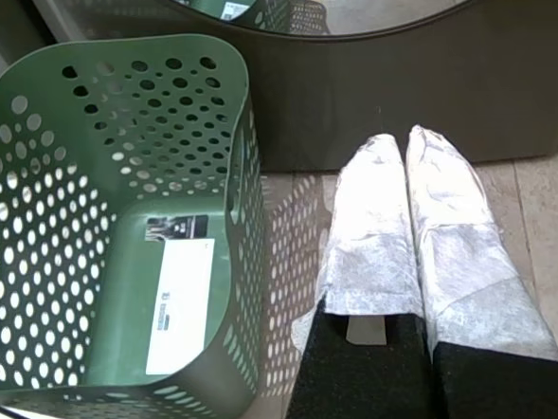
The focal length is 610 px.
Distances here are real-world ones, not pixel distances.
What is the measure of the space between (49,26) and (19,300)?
0.313 meters

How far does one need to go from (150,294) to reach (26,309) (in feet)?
0.617

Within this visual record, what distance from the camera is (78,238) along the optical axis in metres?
0.822

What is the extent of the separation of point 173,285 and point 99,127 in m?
0.234

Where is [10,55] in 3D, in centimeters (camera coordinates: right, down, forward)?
(-32.8, -19.1, 79.0)

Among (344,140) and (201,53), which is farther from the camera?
(344,140)

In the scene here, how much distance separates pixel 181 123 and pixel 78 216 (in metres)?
0.181

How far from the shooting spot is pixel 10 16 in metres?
0.752

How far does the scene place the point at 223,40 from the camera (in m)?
0.687

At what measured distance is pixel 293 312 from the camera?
0.832 meters

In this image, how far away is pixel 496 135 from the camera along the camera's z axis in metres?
0.817

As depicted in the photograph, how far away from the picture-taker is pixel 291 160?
90.1 centimetres

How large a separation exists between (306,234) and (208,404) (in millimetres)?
323

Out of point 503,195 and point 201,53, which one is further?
point 503,195

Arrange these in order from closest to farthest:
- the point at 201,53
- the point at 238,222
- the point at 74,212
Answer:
the point at 238,222
the point at 201,53
the point at 74,212

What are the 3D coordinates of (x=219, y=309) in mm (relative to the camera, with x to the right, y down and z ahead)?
(-76, 132, 842)

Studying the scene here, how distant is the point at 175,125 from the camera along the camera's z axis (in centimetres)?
79.3

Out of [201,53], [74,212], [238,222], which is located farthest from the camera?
[74,212]

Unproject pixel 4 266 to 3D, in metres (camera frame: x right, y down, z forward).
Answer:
(-0.282, 0.058, 0.677)

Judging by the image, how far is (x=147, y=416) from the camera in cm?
64.9

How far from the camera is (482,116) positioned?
2.572 feet

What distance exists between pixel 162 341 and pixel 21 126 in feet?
1.048
